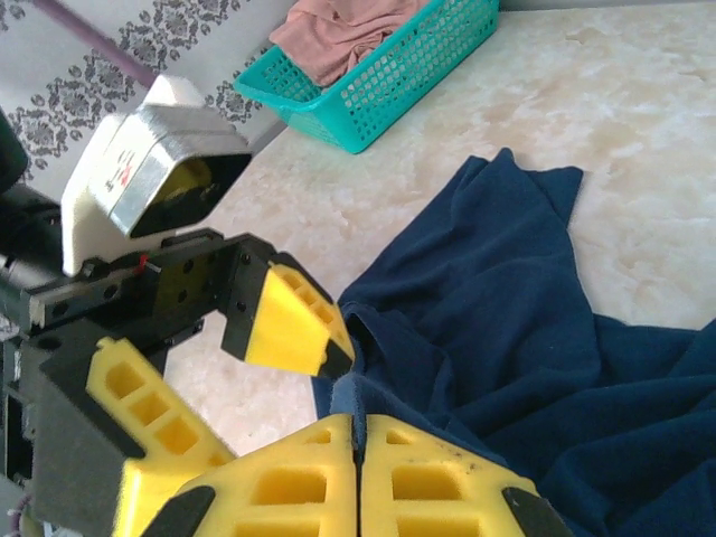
**Do you think the inside-out t-shirt seen at 503,313 or the point at 316,154 is closer to the camera?
A: the inside-out t-shirt seen at 503,313
B: the point at 316,154**
A

**Work out whether the point at 33,157 or the point at 239,142 is the more distant one.
A: the point at 33,157
B: the point at 239,142**
A

**is the point at 110,209 closer than 4.5 inches to the camera
A: Yes
B: No**
B

**What's the depth to the point at 500,458?
A: 19 inches
B: 10 inches
C: 35 inches**
B

**Can you tell how far the point at 443,380 is from the camera?
A: 12 inches
B: 7 inches
C: 33 inches
D: 20 inches**
A

